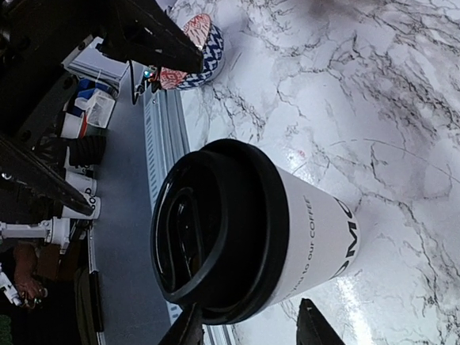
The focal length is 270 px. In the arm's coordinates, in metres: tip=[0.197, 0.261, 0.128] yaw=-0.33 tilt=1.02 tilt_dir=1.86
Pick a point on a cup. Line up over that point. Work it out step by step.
Cup: pixel (247, 236)
Going straight down, the gripper lands at: (250, 315)
Gap right in the image: about 0.004 m
Gap up in the image: about 0.030 m
Image right, in the arm's axes = (cos(yaw), sin(yaw)) = (cos(-0.33), sin(-0.33)) = (0.946, -0.324)
Image up, in the arm's axes = (-sin(yaw), cos(yaw)) = (0.324, 0.946)
Move = gap right * image right + gap up * image up = 0.004 * (0.946, -0.324) + 0.030 * (0.324, 0.946) = (0.014, 0.027) m
New position = tip + move = (0.197, 0.261) + (0.014, 0.027) = (0.211, 0.288) m
Distance to move = sqrt(0.014^2 + 0.027^2) = 0.030 m
Lined up already (within 0.02 m)? 0.030 >= 0.02, so no
